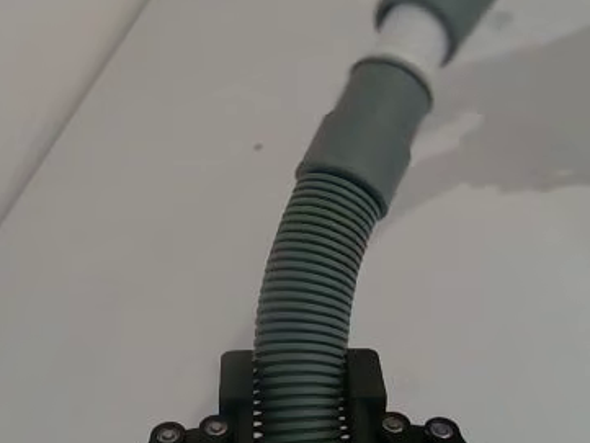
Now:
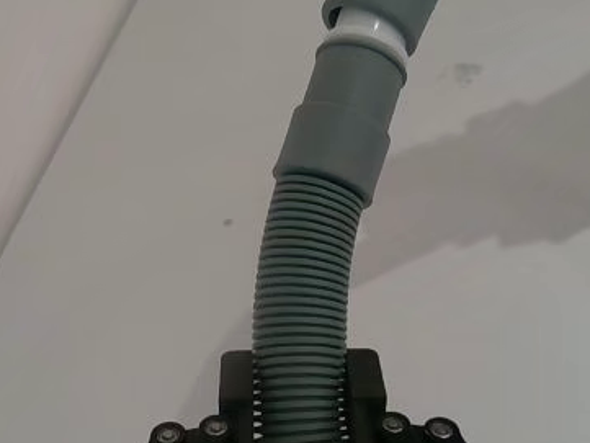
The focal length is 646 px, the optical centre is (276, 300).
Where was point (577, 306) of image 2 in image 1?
[559, 255]
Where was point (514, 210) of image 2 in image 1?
[511, 163]
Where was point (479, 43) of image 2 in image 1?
[499, 9]
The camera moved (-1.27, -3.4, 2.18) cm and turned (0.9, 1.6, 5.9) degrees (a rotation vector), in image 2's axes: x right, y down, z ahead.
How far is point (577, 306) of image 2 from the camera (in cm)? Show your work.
In image 1: (559, 255)
Lens distortion: small
Without the rotation = (559, 255) rotated by (-0.9, -1.6, -5.9) degrees = (532, 238)
Disparity in y = 238 - 306 = -68 px
Pixels from centre = 238 - 300 = -62 px
Depth = (focal length × move down - pixels from centre × move ahead) / disparity = (646 × (-3.4) - (-62) × 2.18) / (-68) = (-2196.4 - (-135.16)) / (-68) = -2061.24 / (-68) = 30.3 cm
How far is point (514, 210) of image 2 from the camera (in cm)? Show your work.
In image 1: (511, 163)
Lens distortion: small
Without the rotation = (511, 163) rotated by (-0.9, -1.6, -5.9) degrees = (475, 153)
Disparity in y = 153 - 210 = -57 px
Pixels from centre = 153 - 300 = -147 px
Depth = (focal length × move down - pixels from centre × move ahead) / disparity = (646 × (-3.4) - (-147) × 2.18) / (-57) = (-2196.4 - (-320.46)) / (-57) = -1875.94 / (-57) = 32.9 cm
